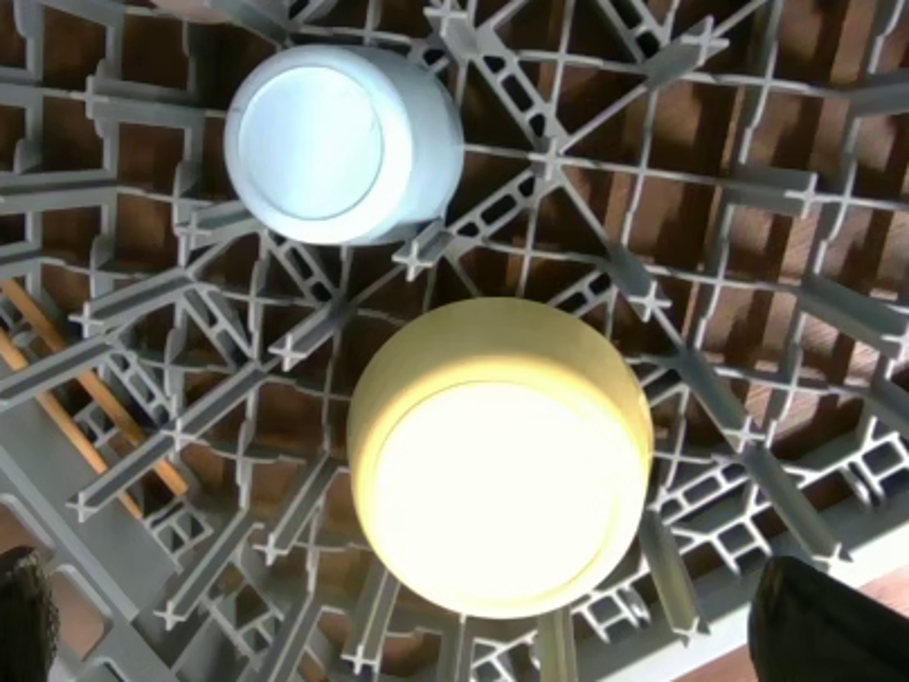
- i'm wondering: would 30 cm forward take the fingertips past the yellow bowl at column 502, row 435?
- yes
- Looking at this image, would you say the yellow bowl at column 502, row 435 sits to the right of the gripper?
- yes
